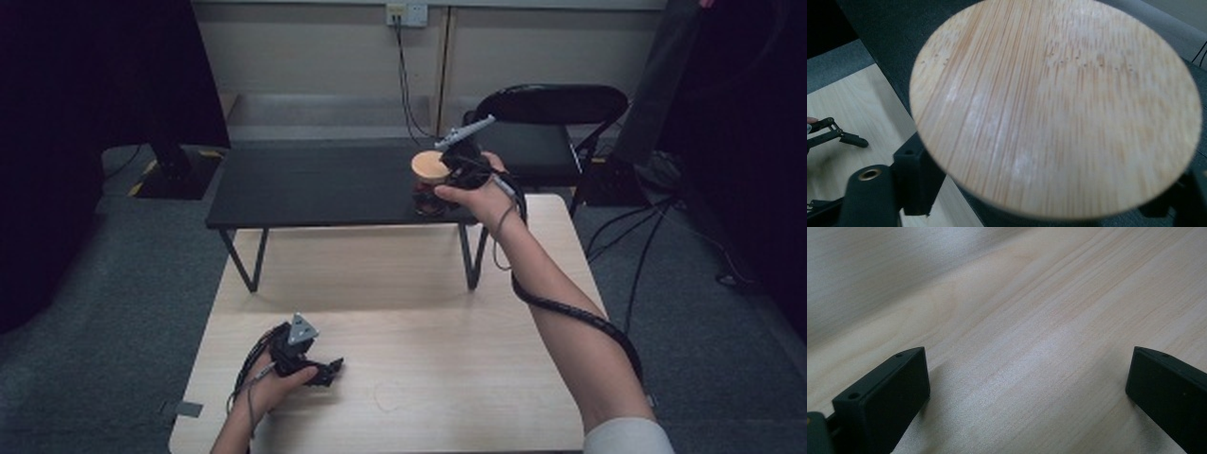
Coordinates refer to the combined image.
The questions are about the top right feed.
greater camera distance (the spot at pixel <829, 57>, the spot at pixel <856, 131>) = The spot at pixel <829, 57>.
sensor-to-spot at pixel <876, 134> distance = 38 cm.
depth to the spot at pixel <827, 70> = 127 cm.
camera proximity the spot at pixel <832, 75> vs the spot at pixel <860, 112> = The spot at pixel <860, 112>.
sensor-to-spot at pixel <865, 14> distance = 20 cm.
measured distance the spot at pixel <860, 112> to the spot at pixel <876, 134> = 7 cm.
